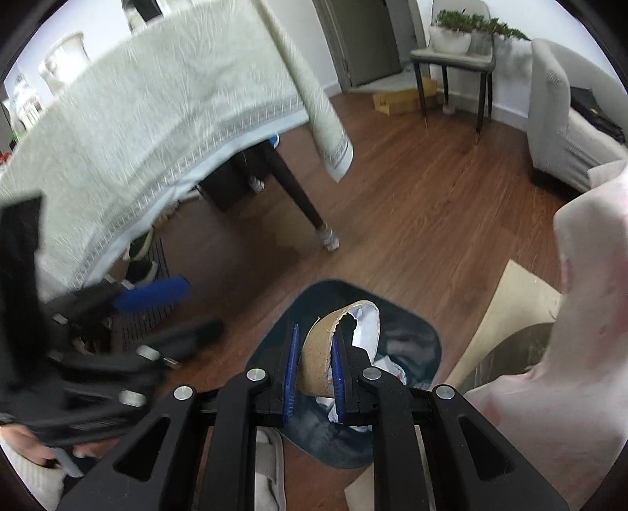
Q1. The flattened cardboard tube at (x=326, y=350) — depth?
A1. 103 mm

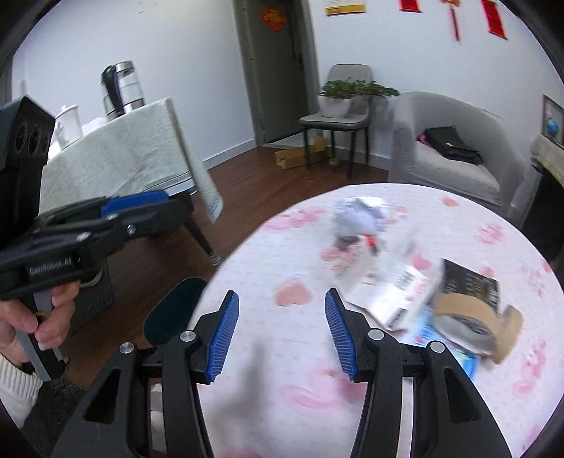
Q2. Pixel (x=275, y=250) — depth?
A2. 230 mm

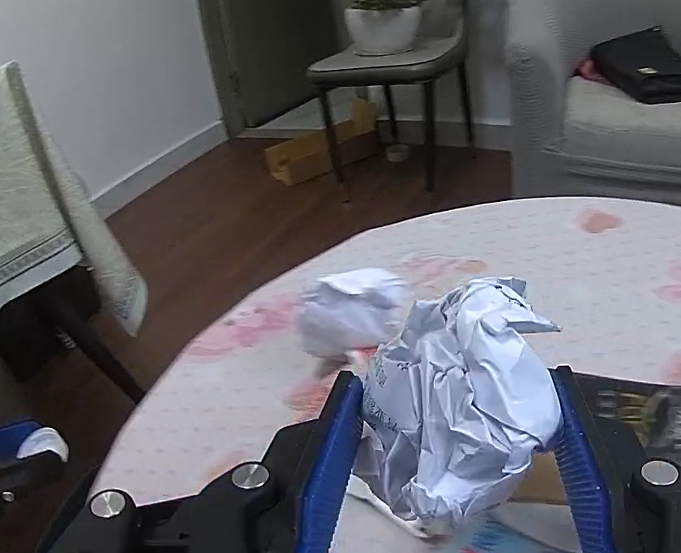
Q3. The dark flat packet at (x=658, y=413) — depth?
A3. 162 mm

